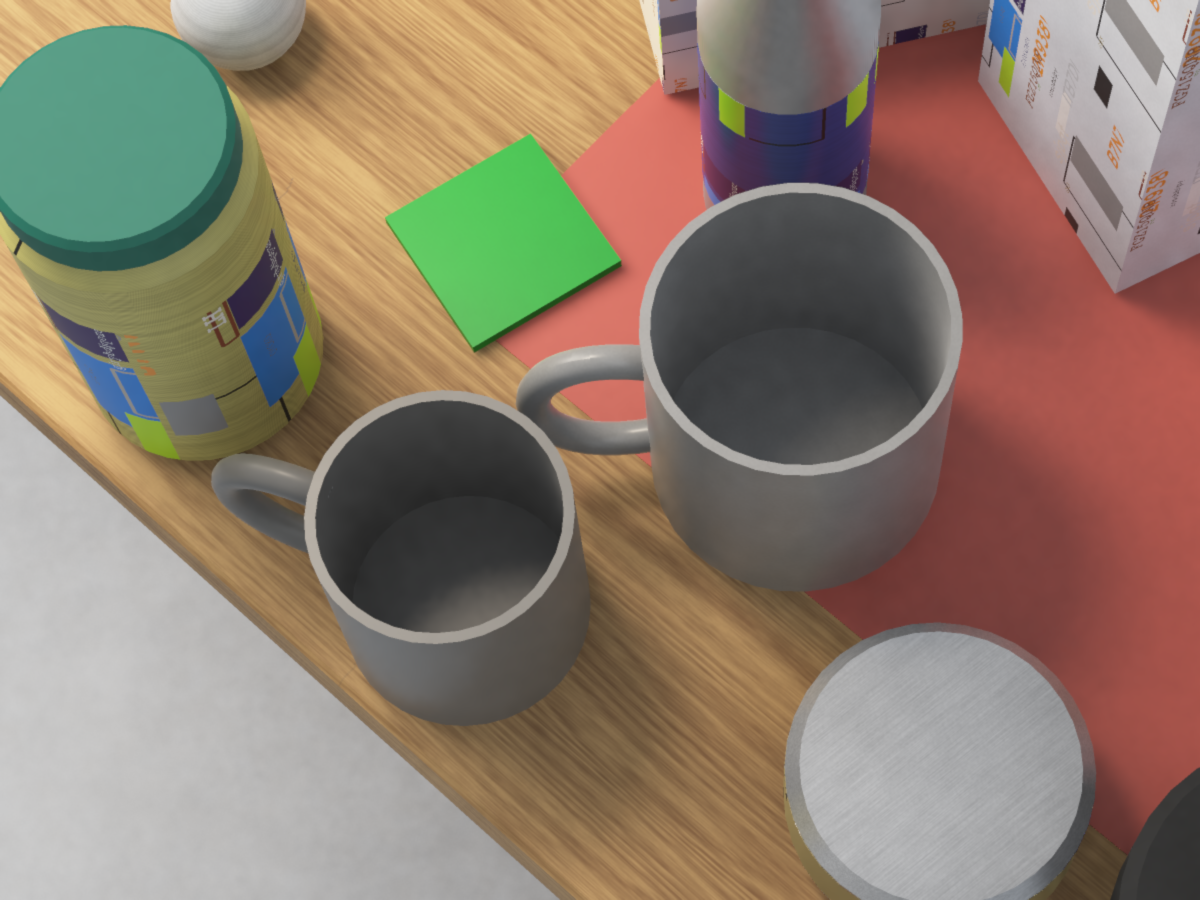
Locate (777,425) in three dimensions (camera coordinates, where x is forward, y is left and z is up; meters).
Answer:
(0.804, -0.053, 0.007)

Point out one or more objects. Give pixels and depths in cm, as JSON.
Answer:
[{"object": "jar", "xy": [156, 241], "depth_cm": 68.7}, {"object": "mug", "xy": [782, 378], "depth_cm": 81.0}]

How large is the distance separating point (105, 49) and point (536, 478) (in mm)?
170

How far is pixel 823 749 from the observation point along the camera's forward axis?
0.733 metres

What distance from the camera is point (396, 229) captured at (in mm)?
836

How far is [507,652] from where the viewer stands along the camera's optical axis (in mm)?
729

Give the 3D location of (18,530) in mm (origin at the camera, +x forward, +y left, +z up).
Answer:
(1624, 353, -49)

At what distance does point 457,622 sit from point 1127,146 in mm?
237

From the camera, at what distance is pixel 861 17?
0.727 metres

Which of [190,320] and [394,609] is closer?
[190,320]

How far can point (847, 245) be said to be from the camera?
0.759 meters

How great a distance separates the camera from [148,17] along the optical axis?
0.876 m

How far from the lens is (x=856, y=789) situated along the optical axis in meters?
0.728

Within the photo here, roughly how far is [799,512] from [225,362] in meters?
0.168

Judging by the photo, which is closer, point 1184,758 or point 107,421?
point 1184,758

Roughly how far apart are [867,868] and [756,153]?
20.6cm

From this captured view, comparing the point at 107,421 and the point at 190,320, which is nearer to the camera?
the point at 190,320

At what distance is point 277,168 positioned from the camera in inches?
33.55
